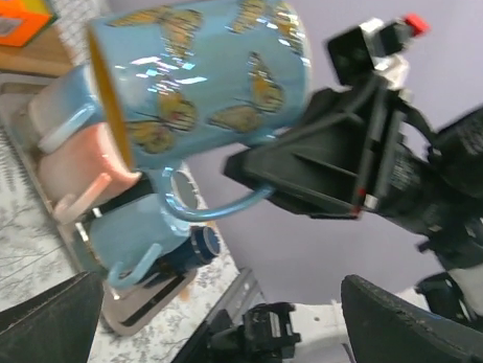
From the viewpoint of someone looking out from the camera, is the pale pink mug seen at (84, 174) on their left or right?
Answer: Left.
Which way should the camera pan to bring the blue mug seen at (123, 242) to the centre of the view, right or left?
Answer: Left.
